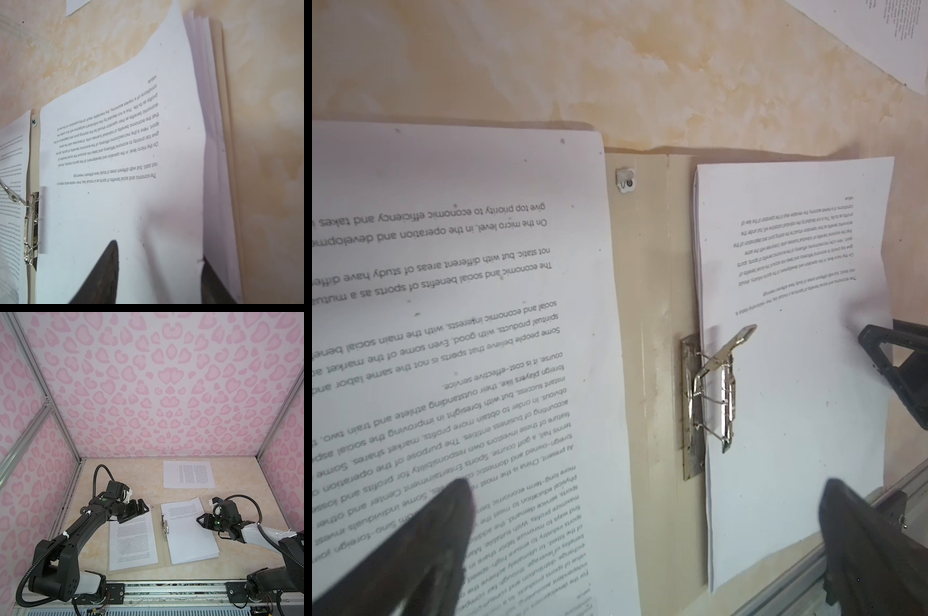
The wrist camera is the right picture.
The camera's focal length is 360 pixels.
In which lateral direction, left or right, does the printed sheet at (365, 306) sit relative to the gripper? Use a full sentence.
With respect to the fingers, the printed sheet at (365, 306) is located on the left.
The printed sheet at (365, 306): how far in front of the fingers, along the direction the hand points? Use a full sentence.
The printed sheet at (365, 306) lies ahead of the gripper tips, along the gripper axis, by 6.2 cm.
